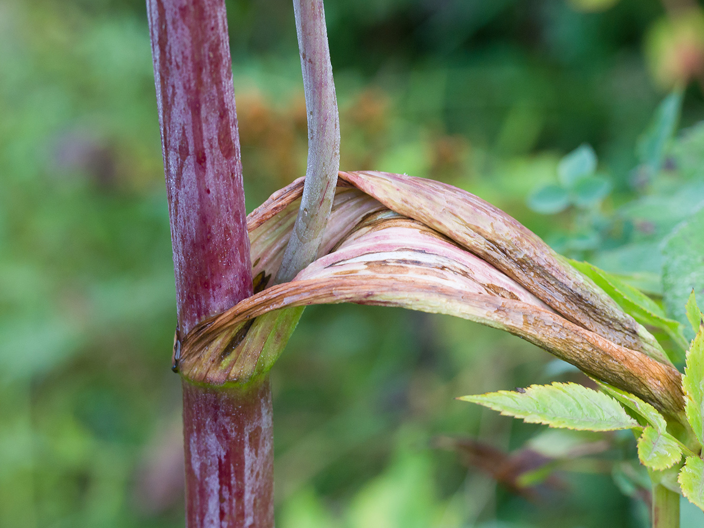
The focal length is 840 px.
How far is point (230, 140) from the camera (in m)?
0.177
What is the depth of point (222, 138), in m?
0.176
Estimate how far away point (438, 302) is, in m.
0.175
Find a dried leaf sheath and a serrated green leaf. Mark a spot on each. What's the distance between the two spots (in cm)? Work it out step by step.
Dried leaf sheath: at (397, 282), depth: about 17.8 cm
Serrated green leaf: at (559, 406), depth: about 18.7 cm
Offset in the image plane: about 4.6 cm
Depth offset = 18.7 - 17.8 = 0.9 cm
Distance = sqrt(offset in the image plane^2 + depth offset^2) = sqrt(4.6^2 + 0.9^2) = 4.7 cm
